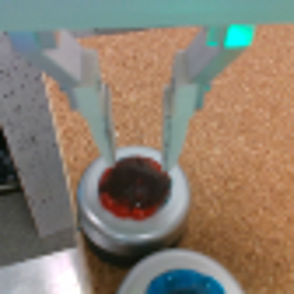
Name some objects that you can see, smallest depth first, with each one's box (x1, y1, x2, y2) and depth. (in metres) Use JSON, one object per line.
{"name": "silver round container", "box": [119, 248, 245, 294], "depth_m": 0.178}
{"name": "silver round container", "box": [77, 147, 189, 256], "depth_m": 0.197}
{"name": "dark red round object", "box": [98, 158, 172, 220], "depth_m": 0.208}

